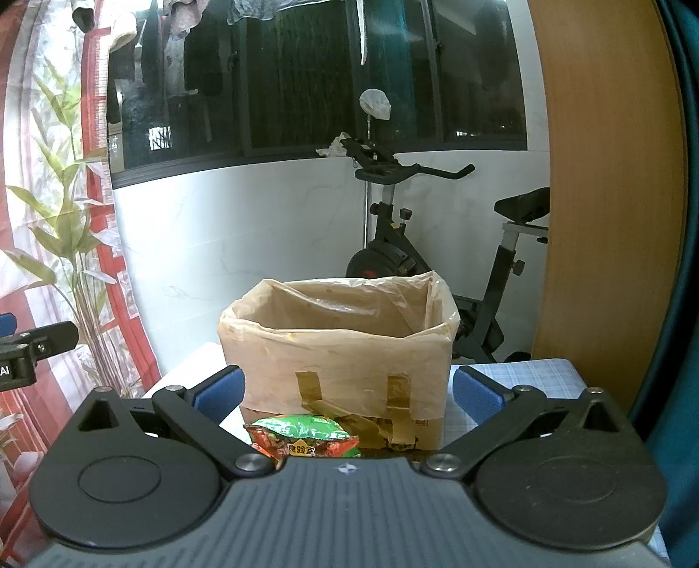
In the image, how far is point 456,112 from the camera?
132.6 cm

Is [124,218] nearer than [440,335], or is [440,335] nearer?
[440,335]

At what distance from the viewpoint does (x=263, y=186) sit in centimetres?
139.2

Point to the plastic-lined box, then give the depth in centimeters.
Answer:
[341, 349], 35.7 centimeters

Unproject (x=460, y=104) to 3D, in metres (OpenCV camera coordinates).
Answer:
(0.546, -0.866, 1.289)

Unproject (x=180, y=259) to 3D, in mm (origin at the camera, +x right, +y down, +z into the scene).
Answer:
(-669, -117, 1212)

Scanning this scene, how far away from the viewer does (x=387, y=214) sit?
136.5 centimetres

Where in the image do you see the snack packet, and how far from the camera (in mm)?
[303, 437], 333 mm

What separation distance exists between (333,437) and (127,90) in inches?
61.24

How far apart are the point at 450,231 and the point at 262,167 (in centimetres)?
90.6

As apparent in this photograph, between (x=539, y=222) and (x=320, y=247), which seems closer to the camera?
(x=539, y=222)

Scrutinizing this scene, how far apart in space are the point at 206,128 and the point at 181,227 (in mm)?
499

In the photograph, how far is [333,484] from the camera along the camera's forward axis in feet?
0.164

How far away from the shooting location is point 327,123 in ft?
5.405

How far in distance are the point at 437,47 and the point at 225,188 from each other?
4.157 ft

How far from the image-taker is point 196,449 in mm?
57

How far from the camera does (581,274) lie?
1.757 ft

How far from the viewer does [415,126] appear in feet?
5.152

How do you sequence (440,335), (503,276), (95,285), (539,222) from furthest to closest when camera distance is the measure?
(503,276)
(539,222)
(95,285)
(440,335)
